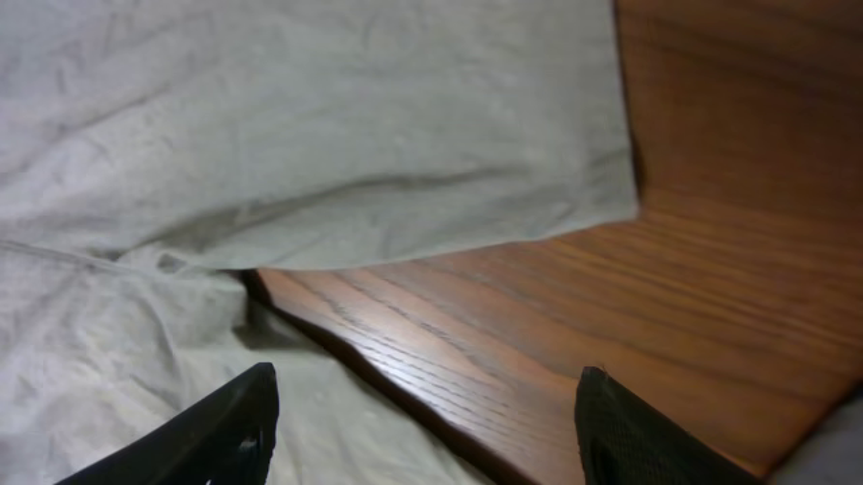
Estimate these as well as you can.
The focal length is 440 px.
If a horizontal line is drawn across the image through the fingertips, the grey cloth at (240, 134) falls above it.
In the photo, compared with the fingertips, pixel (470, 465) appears lower.
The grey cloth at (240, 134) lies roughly 0.240 m from the fingertips.
